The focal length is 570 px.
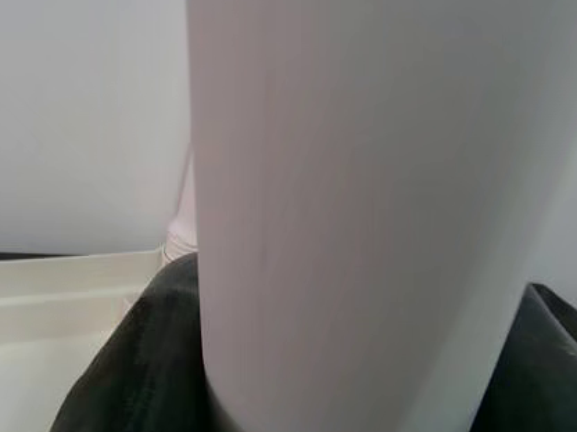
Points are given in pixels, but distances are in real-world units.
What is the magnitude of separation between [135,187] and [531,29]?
1.393ft

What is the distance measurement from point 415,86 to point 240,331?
29mm

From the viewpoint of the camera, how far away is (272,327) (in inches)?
2.18

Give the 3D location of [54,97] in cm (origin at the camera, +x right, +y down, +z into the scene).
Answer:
(-17.0, -8.6, 41.0)

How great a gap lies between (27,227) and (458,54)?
448 millimetres

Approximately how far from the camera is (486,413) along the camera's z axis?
61mm

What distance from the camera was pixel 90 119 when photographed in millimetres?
423

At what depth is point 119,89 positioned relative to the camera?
0.420 m

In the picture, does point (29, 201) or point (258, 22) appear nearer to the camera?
point (258, 22)

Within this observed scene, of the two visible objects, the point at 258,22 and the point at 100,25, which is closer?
the point at 258,22

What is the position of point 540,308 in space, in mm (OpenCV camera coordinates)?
(30, 11, 67)

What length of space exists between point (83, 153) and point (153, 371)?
404 mm

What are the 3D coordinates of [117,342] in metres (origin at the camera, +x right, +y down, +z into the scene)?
(-0.020, 0.014, 0.064)

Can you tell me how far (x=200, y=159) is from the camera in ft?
0.192

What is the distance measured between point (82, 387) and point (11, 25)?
1.285 feet

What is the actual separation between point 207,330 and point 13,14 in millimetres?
394

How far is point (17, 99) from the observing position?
403 mm

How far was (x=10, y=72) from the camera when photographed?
394 millimetres

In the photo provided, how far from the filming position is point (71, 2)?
387 mm

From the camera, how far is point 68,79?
407 millimetres

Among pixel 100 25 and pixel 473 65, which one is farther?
pixel 100 25
